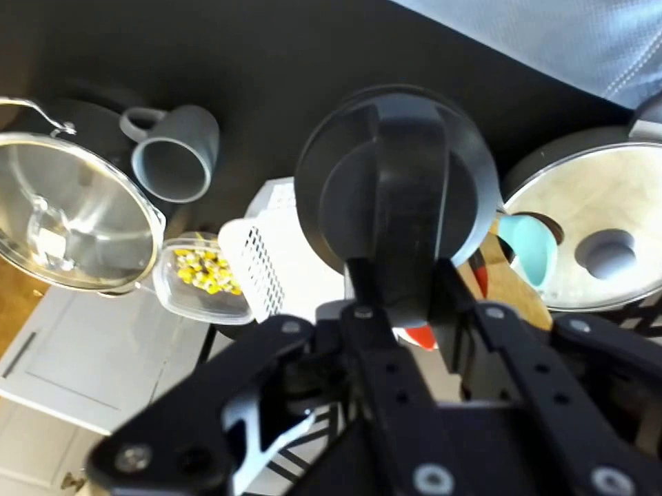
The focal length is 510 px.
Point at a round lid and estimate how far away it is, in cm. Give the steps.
Position in the image: (344, 186)
Endpoints: (337, 269), (455, 108)
Span in the image = sqrt((455 - 337)**2 + (269 - 108)**2) = 200 px
Actual span ~ 6.6 cm
Depth = focal length * actual span / span in the image = 510 * 6.6 / 200 = 16.8 cm
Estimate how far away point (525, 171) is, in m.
0.605
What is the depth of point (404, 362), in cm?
10.2
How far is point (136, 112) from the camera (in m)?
0.593
